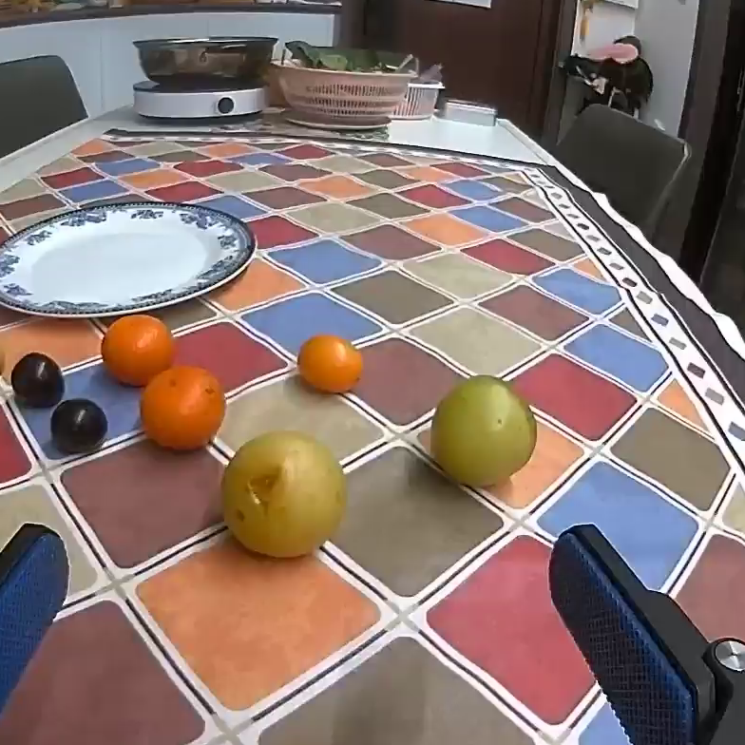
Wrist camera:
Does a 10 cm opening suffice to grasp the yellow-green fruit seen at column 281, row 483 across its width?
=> Yes.
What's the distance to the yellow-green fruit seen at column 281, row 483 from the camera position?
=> 19.7 cm.
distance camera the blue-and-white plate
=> 43.6 cm.
